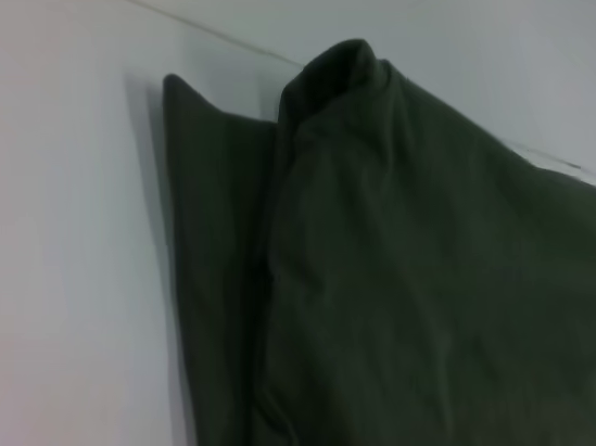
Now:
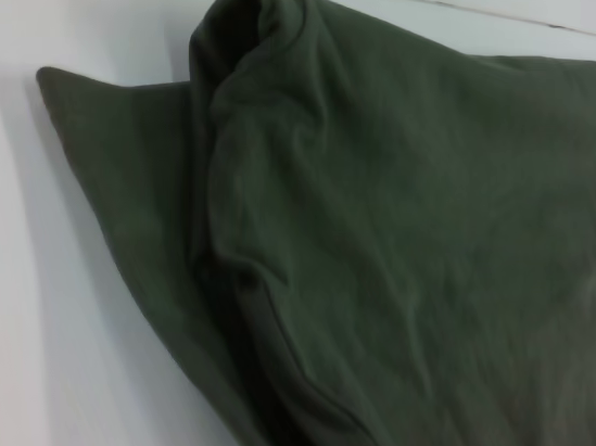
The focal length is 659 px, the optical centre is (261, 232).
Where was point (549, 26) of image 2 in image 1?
[569, 165]
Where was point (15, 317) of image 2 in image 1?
[114, 334]
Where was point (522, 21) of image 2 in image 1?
[547, 156]
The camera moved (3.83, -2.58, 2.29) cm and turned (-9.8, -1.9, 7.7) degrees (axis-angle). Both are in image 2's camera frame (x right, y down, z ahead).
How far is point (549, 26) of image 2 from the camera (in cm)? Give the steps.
In image 1: (569, 165)
Lens distortion: small
Without the rotation = (569, 165) rotated by (9.8, 1.9, -7.7) degrees = (588, 1)
Parallax in x = 588 - 549 = 39 px
Pixels from centre = 588 - 261 = 327 px
Depth = (focal length * move right - pixels from centre * move ahead) / parallax = (659 * 3.83 - 327 * 2.29) / 39 = (2523.97 - 748.83) / 39 = 1775.14 / 39 = 45.5 cm
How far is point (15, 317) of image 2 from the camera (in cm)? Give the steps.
In image 1: (114, 334)
Lens distortion: small
Without the rotation = (114, 334) rotated by (9.8, 1.9, -7.7) degrees = (146, 237)
Parallax in x = 146 - 15 = 131 px
Pixels from centre = 146 - 261 = -115 px
Depth = (focal length * move right - pixels from centre * move ahead) / parallax = (659 * 3.83 - (-115) * 2.29) / 131 = (2523.97 - (-263.35)) / 131 = 2787.32 / 131 = 21.3 cm
